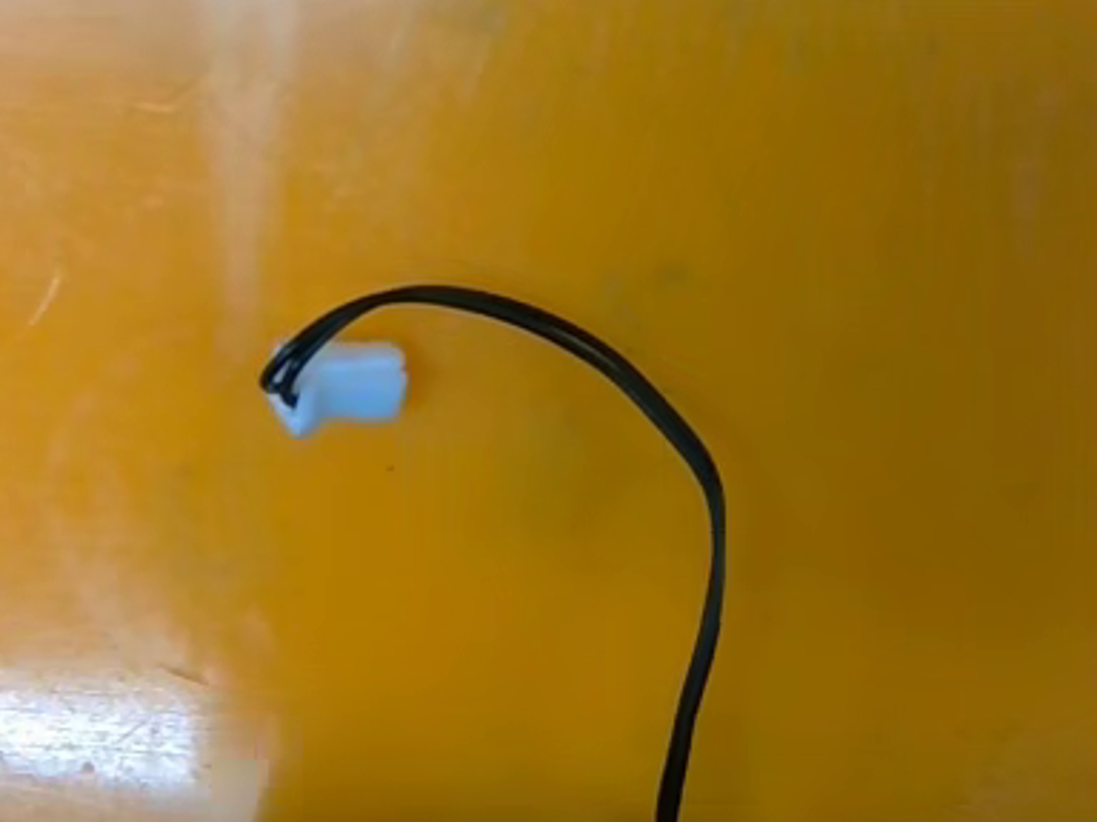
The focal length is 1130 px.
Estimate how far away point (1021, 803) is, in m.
0.10
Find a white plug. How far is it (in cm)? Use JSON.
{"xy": [338, 378], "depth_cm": 8.4}
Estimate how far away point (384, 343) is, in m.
0.08
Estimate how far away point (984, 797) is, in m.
0.10
